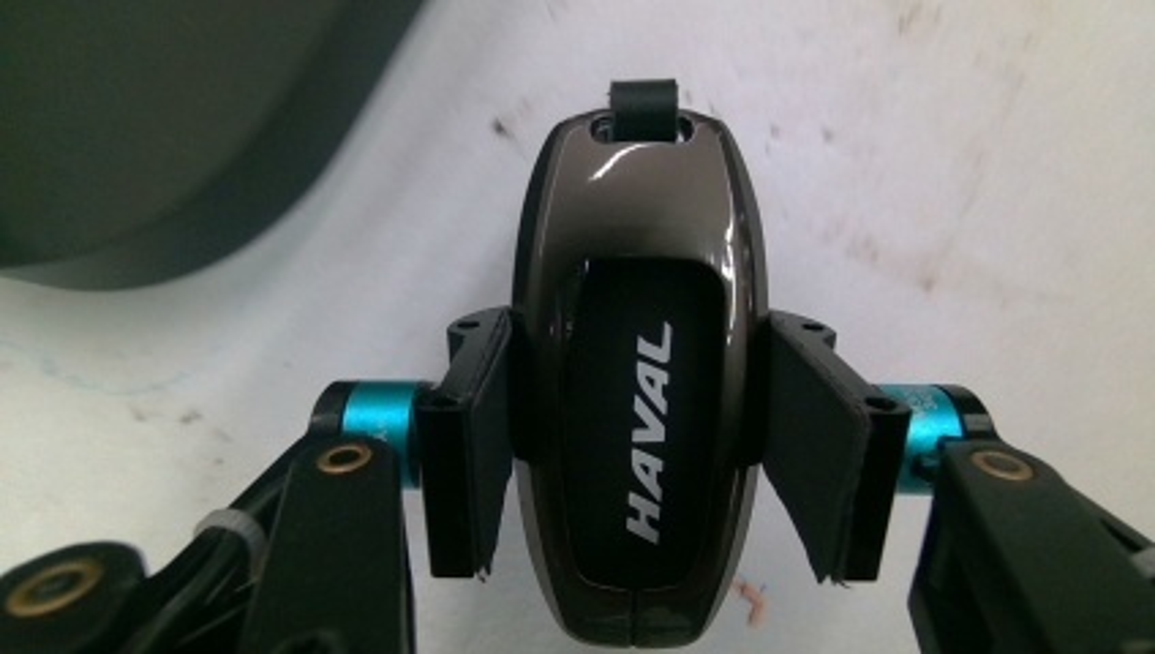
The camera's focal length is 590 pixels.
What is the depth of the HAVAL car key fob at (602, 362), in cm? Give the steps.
Real span ≈ 3.3 cm
Opposite edges: (514, 359), (745, 367)
Span in pixels = √((745 − 514)² + (367 − 359)²) = 231 px
Distance = focal length × real span / span in pixels = 590 × 3.3 / 231 = 8.4 cm
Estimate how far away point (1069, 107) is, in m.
0.158
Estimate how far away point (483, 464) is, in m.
0.074
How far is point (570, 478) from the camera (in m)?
0.085
